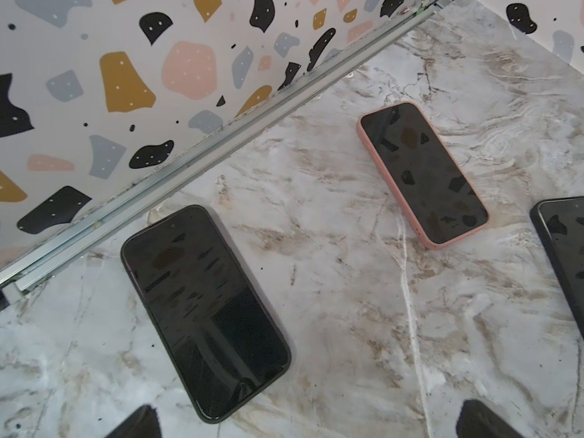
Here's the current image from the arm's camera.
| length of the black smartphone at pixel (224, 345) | 15.0 cm. |
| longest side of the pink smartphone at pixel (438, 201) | 14.8 cm. |
